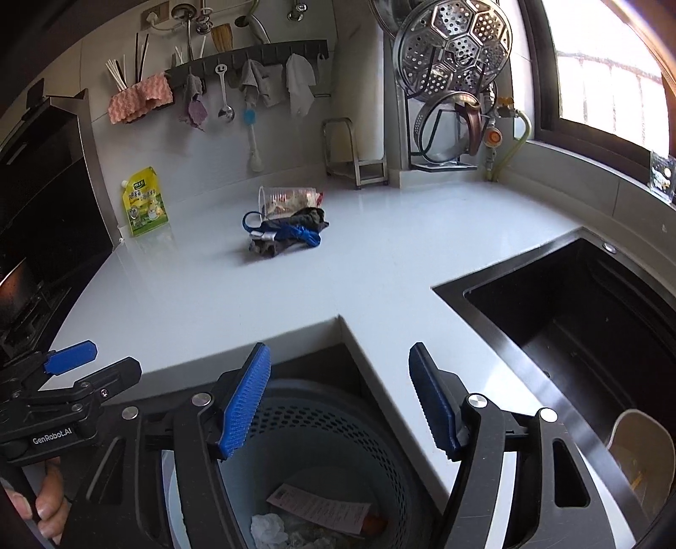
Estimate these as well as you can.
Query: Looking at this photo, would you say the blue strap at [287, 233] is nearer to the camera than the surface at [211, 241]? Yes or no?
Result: yes
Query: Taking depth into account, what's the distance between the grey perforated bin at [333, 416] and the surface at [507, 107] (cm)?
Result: Somewhere around 73.1 cm.
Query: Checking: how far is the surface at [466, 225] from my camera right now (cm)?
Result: 36.3 cm, roughly.
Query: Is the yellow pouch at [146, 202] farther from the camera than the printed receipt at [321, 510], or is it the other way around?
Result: The yellow pouch.
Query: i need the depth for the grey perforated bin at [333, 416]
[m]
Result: Close to 0.257 m.
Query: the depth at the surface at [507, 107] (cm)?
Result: It's roughly 41.5 cm from the lens.
